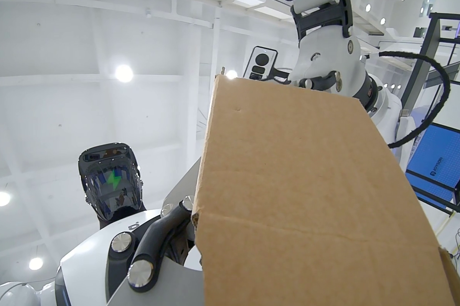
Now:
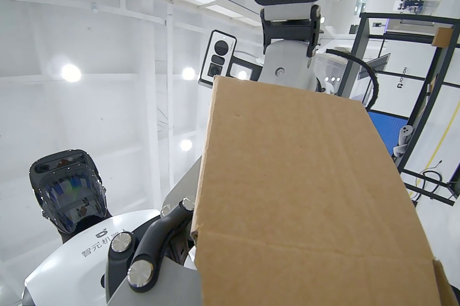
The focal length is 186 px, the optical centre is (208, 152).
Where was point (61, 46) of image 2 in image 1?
[118, 48]
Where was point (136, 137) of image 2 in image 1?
[176, 135]
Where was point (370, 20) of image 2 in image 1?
[440, 21]
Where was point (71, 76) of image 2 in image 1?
[124, 76]
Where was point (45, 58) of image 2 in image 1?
[103, 58]
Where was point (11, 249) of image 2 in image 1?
[60, 225]
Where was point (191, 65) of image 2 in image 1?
[234, 68]
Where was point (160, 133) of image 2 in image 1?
[198, 132]
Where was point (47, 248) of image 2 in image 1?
[89, 229]
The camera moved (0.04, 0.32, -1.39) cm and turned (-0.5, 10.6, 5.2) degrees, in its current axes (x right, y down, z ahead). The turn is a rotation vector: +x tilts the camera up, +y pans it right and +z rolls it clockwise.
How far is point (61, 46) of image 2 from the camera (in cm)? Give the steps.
Match in image 1: (118, 48)
Lens distortion: too large to triangulate
Estimated depth ≈ 275.4 cm
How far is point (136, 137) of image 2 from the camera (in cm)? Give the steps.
Match in image 1: (176, 135)
Lens distortion: small
With the camera's turn undone = (176, 135) rotated by (0.5, -10.6, -5.2) degrees = (137, 137)
Disparity in x = 137 − 136 = 1 px, too small to triangulate
Estimated depth ≈ 374.7 cm
